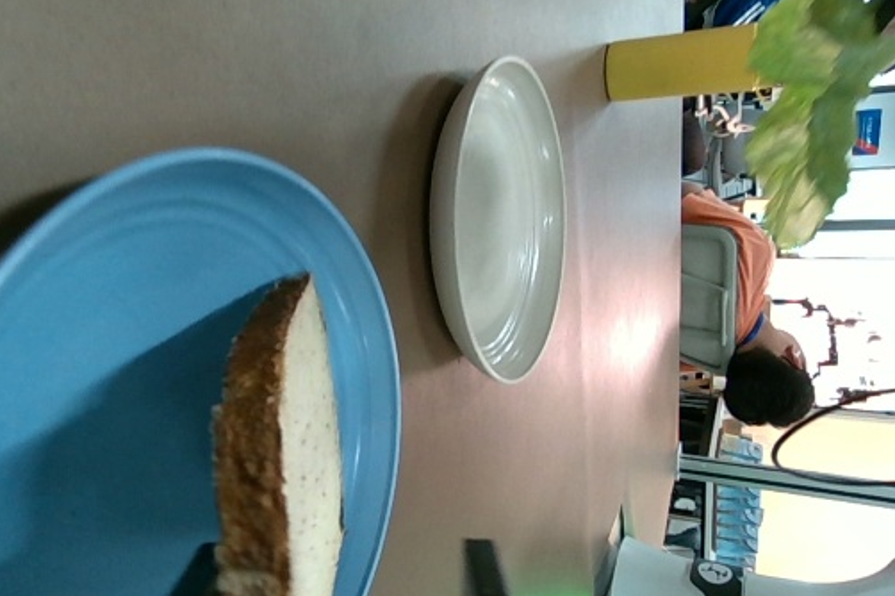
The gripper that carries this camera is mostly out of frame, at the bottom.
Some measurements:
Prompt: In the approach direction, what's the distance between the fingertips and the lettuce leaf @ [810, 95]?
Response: 26.7 cm

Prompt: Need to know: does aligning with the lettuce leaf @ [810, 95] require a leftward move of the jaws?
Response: no

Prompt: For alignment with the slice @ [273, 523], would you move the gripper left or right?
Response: left

